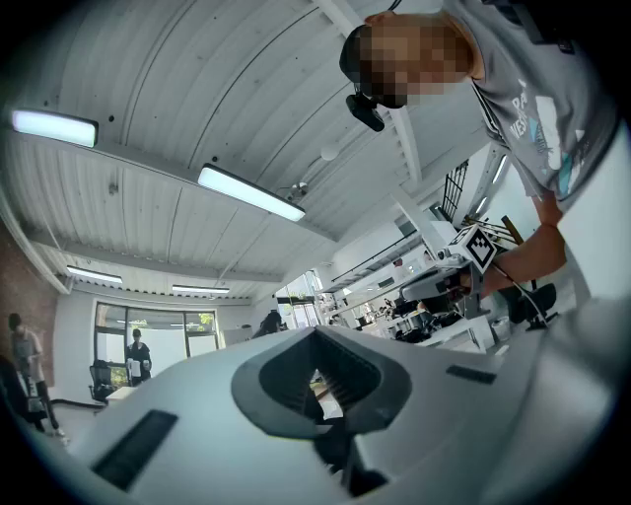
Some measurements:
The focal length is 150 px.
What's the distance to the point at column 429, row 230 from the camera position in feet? It's about 6.4 feet away.
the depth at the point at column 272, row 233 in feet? It's about 8.1 feet away.
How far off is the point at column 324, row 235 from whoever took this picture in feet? I'd say 9.2 feet.
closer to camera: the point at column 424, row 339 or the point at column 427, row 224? The point at column 424, row 339 is closer to the camera.
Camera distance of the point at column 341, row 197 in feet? The point at column 341, row 197 sits about 7.5 feet away.
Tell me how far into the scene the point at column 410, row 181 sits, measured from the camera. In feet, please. The camera is 7.6 feet from the point at column 410, row 181.
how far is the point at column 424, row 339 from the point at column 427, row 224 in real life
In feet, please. That's roughly 5.5 feet.
